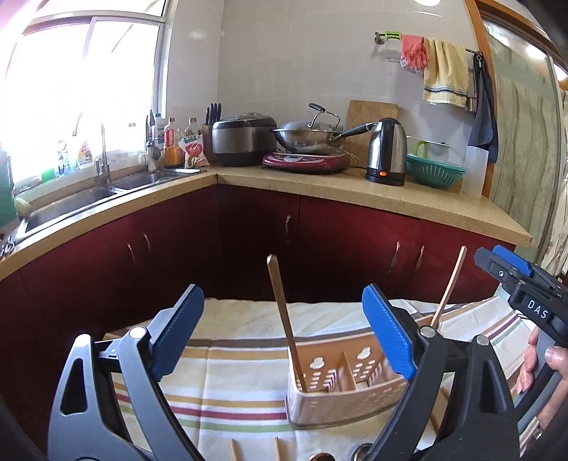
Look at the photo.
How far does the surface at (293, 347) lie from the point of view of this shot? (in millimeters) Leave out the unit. 176
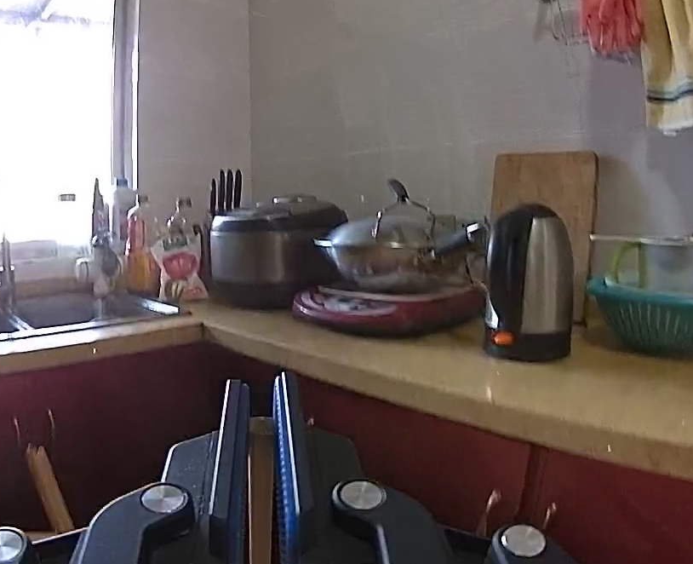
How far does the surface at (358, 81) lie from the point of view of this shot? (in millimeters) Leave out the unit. 1471
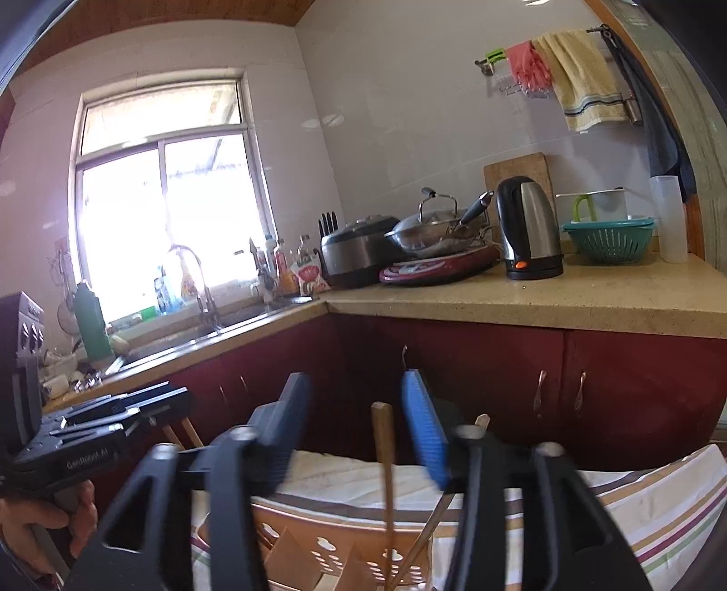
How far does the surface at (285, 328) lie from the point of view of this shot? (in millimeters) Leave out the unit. 841
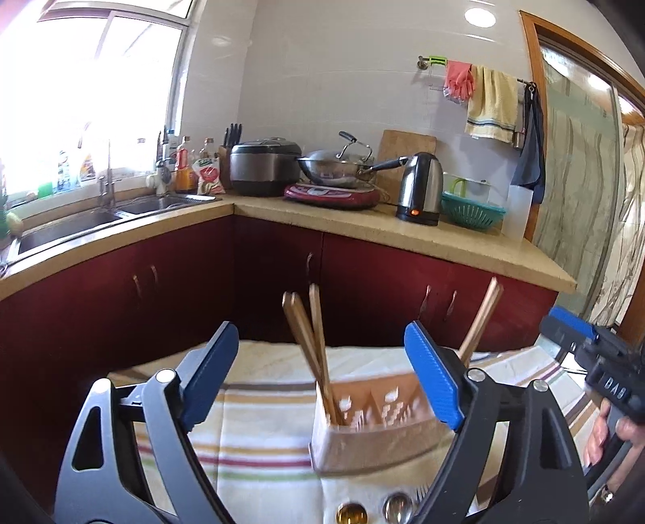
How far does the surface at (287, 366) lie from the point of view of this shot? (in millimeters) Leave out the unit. 437
